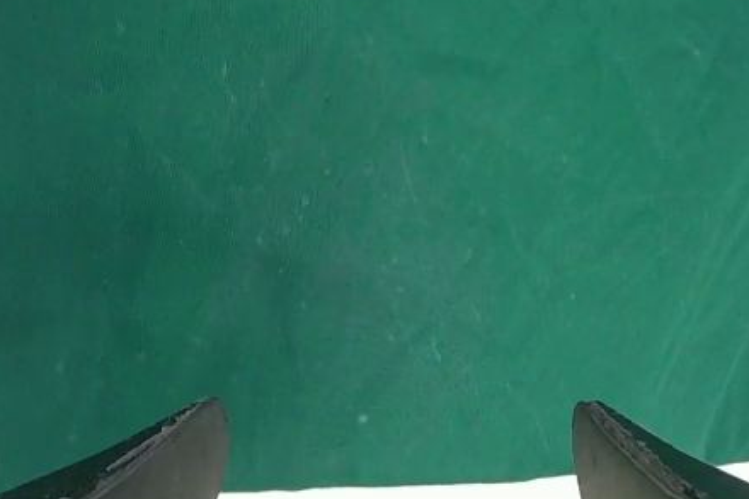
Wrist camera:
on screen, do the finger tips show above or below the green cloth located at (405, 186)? below
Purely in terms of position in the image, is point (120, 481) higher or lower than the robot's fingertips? lower
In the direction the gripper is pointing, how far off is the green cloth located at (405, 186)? 10cm
